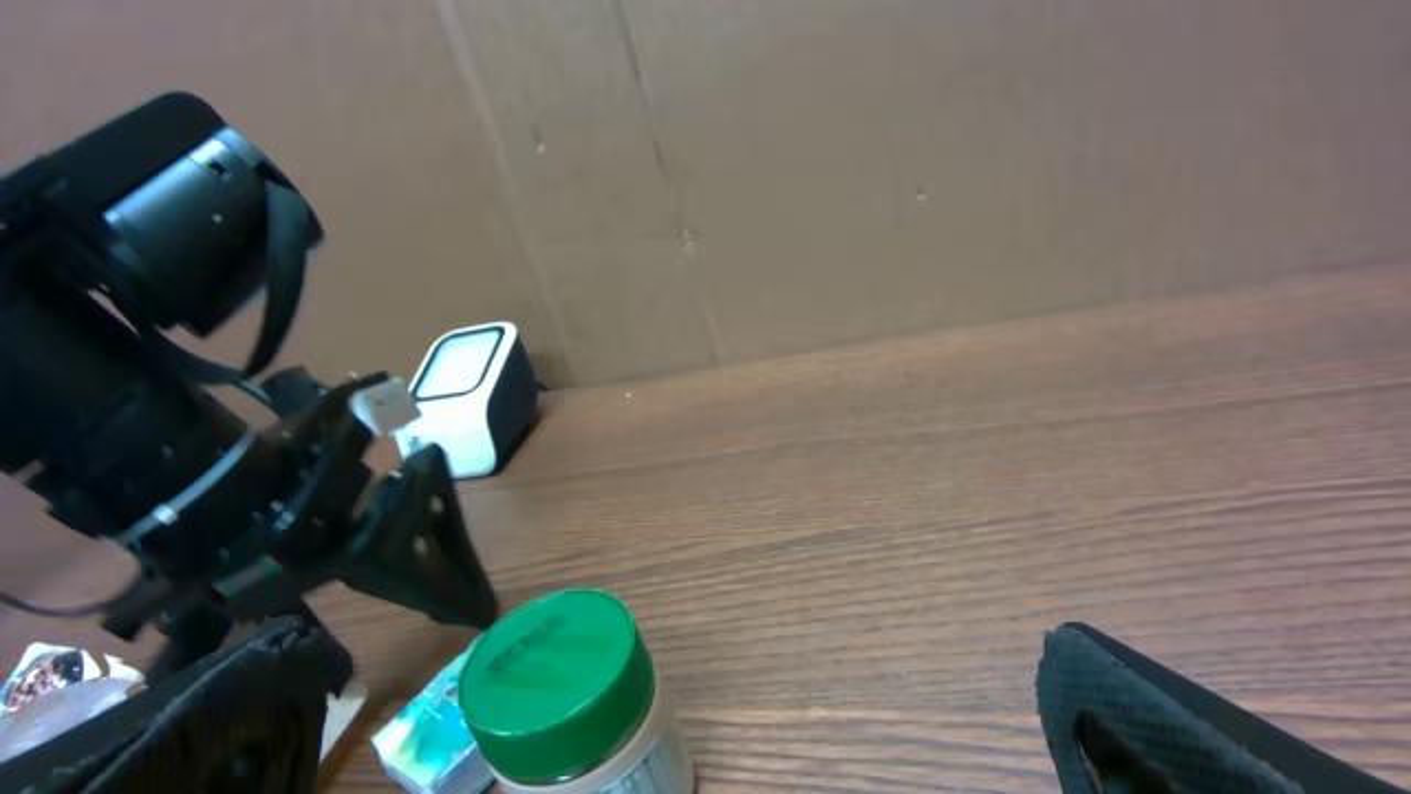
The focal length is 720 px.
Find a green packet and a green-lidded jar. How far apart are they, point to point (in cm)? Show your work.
Green packet: pixel (428, 753), depth ≈ 29.0 cm
Green-lidded jar: pixel (569, 720), depth ≈ 22.3 cm
Offset across the image ≈ 8.3 cm
Depth offset = 29.0 − 22.3 = 6.7 cm
Distance = √(offset across the image² + depth offset²) = √(8.3² + 6.7²) = 10.7 cm
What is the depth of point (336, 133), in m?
0.643
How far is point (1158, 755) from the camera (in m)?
0.071
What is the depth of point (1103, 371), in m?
0.483
